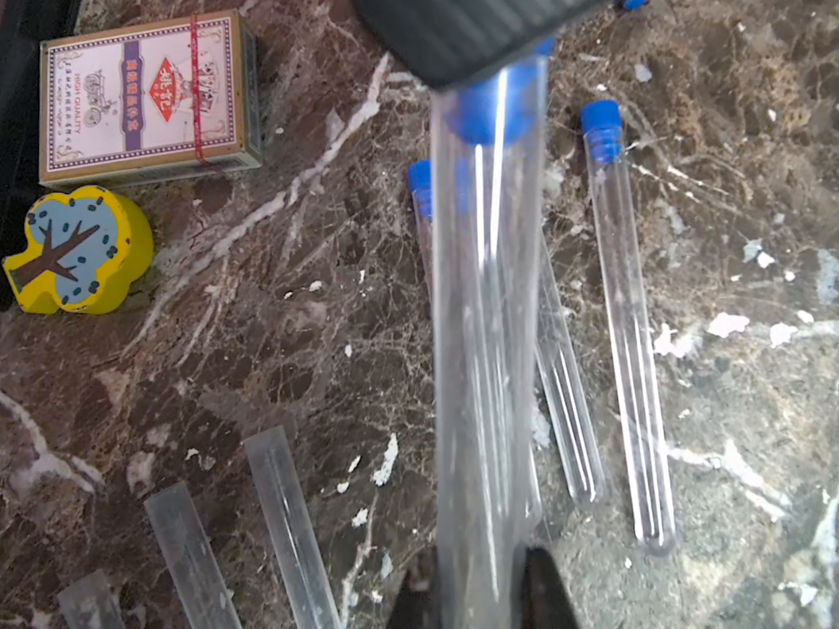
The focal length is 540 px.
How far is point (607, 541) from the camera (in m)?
0.202
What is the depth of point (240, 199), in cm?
23.3
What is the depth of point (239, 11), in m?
0.245
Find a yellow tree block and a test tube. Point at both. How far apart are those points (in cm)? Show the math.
Yellow tree block: pixel (77, 268), depth ≈ 21.9 cm
Test tube: pixel (602, 115), depth ≈ 21.0 cm
Offset across the image ≈ 21.9 cm
Depth offset = 21.9 - 21.0 = 0.9 cm
Total distance = √(offset across the image² + depth offset²) = √(21.9² + 0.9²) = 21.9 cm
